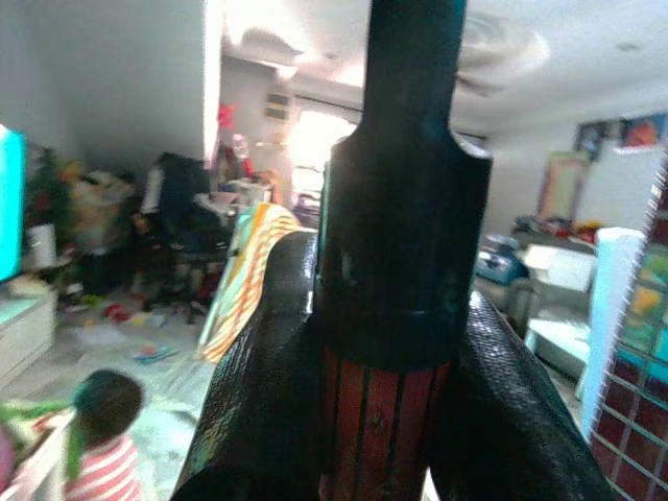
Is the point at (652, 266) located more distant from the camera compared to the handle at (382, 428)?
Yes
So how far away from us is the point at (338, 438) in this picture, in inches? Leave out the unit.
2.6
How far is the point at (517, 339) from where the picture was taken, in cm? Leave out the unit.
6.5
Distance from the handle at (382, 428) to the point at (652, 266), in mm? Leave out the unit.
707
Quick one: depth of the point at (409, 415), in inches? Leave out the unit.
2.5
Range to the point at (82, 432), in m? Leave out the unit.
1.007
